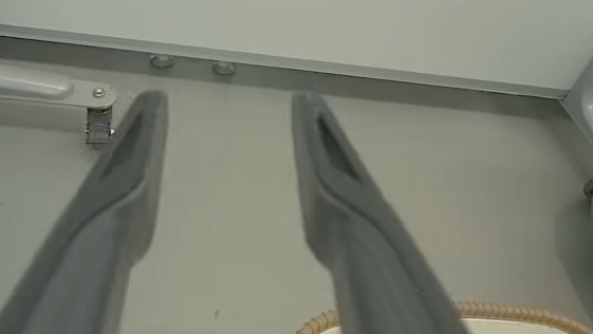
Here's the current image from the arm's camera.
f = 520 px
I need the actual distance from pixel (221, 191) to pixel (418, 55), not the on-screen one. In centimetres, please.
Approximately 35.1 cm
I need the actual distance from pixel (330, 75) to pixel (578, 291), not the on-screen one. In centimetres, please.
Approximately 43.0 cm
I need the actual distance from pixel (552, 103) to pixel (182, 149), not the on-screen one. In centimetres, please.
Approximately 64.3 cm
